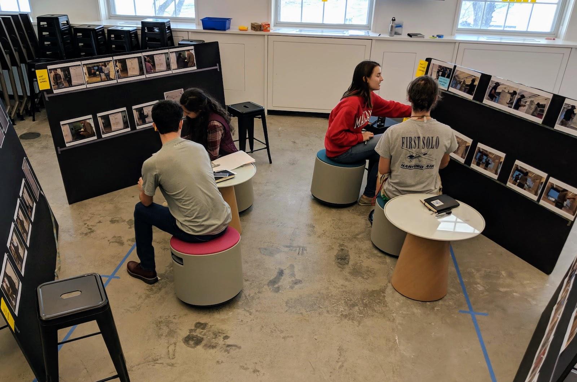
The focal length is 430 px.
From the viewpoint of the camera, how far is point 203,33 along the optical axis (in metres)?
6.20

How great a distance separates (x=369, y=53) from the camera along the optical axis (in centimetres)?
612

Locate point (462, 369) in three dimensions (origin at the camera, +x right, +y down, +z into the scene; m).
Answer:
(1.03, 1.06, 2.55)

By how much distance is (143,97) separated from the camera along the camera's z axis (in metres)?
4.37

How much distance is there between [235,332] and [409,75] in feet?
15.8

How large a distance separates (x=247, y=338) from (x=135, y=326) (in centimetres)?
74

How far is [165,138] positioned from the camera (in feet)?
8.57

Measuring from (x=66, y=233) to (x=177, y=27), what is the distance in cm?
375

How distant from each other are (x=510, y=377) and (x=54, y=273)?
10.2ft

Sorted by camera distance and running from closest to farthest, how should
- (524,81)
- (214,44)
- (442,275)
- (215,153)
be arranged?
(442,275) < (215,153) < (214,44) < (524,81)

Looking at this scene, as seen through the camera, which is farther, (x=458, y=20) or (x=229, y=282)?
(x=458, y=20)

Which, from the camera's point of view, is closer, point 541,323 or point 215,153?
point 541,323

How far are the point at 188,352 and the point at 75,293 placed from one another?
753mm

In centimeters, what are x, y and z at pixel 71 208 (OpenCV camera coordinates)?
(-204, 16, 407)

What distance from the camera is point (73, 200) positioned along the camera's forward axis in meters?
4.13

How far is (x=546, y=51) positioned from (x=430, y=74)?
9.85ft

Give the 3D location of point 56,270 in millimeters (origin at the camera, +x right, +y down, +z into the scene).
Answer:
(-1739, 598, 3227)

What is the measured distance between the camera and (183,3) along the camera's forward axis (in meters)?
6.61

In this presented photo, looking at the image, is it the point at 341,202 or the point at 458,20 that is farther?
the point at 458,20

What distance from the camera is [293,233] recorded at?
3.79m

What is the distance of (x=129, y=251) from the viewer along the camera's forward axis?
3.50 metres

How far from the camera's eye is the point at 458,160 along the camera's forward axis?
3920mm

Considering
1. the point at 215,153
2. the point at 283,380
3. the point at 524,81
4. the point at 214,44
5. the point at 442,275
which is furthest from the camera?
the point at 524,81
